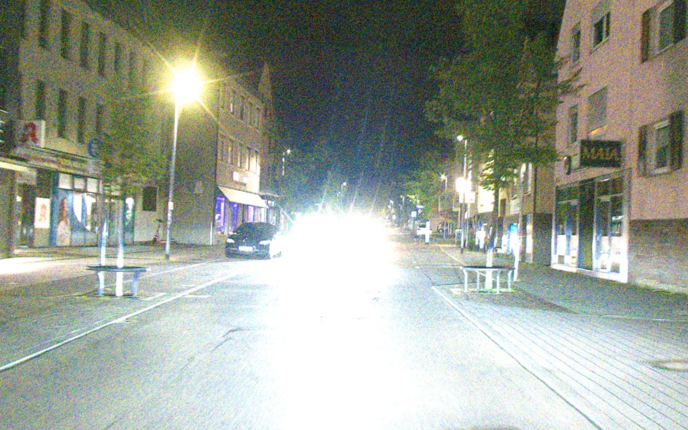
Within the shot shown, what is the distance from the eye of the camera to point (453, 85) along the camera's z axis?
18.3 metres

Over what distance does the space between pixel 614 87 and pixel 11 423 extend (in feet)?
67.2

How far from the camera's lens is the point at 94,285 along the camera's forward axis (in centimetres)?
1834

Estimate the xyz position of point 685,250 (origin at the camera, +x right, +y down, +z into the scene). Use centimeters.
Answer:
(766, 77, 1743)

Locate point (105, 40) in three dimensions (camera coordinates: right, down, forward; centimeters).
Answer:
(-1060, -740, 3627)

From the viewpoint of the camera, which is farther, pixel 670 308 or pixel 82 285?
pixel 82 285

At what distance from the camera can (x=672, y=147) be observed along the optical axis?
59.9 ft

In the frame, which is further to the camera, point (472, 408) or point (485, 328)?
point (485, 328)

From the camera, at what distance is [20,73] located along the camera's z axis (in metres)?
25.9

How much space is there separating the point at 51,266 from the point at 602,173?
658 inches

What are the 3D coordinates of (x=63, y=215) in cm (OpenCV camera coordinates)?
(-1136, 2, 3312)

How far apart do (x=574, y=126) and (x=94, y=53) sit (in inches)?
805

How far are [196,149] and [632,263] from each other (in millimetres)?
28634

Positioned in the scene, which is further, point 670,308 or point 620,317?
point 670,308

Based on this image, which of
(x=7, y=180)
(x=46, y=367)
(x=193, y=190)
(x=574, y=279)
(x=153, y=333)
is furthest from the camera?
(x=193, y=190)

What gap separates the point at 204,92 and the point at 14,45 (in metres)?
19.2

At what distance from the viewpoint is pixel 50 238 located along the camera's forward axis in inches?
1261

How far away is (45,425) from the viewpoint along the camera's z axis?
6213mm

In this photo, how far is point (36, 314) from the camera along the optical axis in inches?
510

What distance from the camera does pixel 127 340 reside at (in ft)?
35.3

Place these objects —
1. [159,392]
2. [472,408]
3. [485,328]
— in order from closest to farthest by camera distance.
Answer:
[472,408]
[159,392]
[485,328]

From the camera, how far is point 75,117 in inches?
1312

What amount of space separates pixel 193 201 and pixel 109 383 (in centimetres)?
3699
